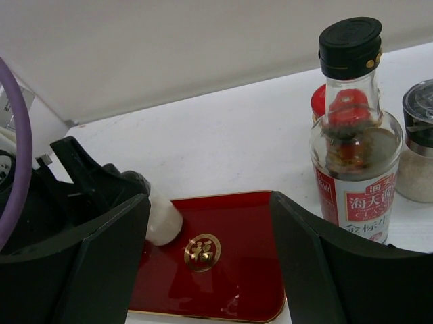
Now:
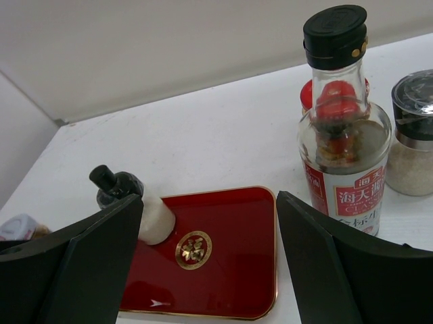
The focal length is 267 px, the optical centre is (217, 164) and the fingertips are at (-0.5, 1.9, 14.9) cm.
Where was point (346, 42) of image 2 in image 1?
[361, 53]
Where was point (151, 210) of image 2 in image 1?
[159, 212]
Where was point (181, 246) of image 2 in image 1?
[190, 248]
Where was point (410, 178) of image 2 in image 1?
[419, 185]
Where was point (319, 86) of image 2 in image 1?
[332, 93]
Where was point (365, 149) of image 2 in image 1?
[376, 156]
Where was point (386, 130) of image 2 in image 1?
[398, 138]
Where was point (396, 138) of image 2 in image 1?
[406, 144]
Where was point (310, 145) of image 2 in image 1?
[321, 151]
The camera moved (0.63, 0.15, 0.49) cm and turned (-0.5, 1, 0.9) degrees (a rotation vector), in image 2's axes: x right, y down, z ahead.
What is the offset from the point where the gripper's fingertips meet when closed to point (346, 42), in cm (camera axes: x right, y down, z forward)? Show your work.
Match in image 1: (361, 53)
Lens distortion: small
With the camera's turn undone = (361, 53) rotated by (0.5, -1, -0.9) degrees = (354, 49)
Parallax in x = 354 - 346 = 8 px, too small to triangulate
Estimated depth ≈ 13.3 cm
Right of the camera = (x - centre x) × depth / focal length = (346 - 217) × 13.3 / 267 = 6.4 cm
Down from the camera = (y - centre y) × depth / focal length = (42 - 164) × 13.3 / 267 = -6.1 cm
Offset = (right, down, depth) - fingertips = (6.4, -6.1, 13.3) - (-0.5, 1.9, 14.9) = (6.9, -8.0, -1.6) cm
Is that point where the fingertips would close? no
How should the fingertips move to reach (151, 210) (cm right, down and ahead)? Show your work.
Match in image 1: (159, 212)
Lens distortion: small
With the camera's turn undone = (159, 212) rotated by (0.5, -1, -0.9) degrees = (155, 211)
Parallax in x = 155 - 151 = 4 px, too small to triangulate
Estimated depth ≈ 35.9 cm
Right of the camera = (x - centre x) × depth / focal length = (151 - 217) × 35.9 / 267 = -8.9 cm
Down from the camera = (y - centre y) × depth / focal length = (210 - 164) × 35.9 / 267 = 6.2 cm
Offset = (right, down, depth) - fingertips = (-8.9, 6.2, 35.9) - (-0.5, 1.9, 14.9) = (-8.4, 4.3, 21.0) cm
Is that point where the fingertips would close? no
